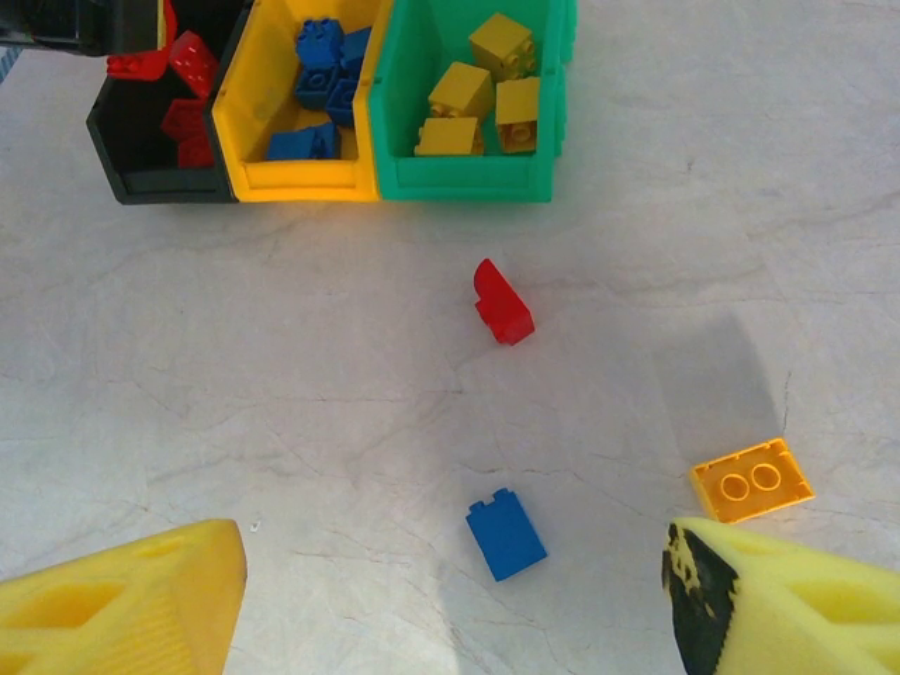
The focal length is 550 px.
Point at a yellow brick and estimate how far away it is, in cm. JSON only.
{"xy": [445, 137], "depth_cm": 38.9}
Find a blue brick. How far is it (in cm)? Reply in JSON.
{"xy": [508, 540], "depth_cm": 30.4}
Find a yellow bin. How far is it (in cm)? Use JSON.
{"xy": [255, 106], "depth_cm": 42.4}
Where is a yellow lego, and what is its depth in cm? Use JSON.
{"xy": [501, 42], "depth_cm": 40.9}
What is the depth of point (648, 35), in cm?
42.0
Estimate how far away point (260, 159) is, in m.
0.435
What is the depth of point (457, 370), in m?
0.363
